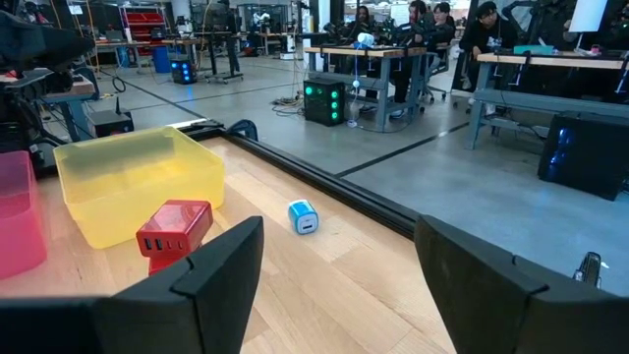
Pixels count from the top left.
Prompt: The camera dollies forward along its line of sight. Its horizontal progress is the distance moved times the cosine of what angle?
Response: Around 27°

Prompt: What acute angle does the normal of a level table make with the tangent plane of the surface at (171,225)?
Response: Around 87°

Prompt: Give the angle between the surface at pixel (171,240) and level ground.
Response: Around 79°

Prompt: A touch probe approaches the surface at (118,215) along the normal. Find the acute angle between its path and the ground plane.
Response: Around 5°

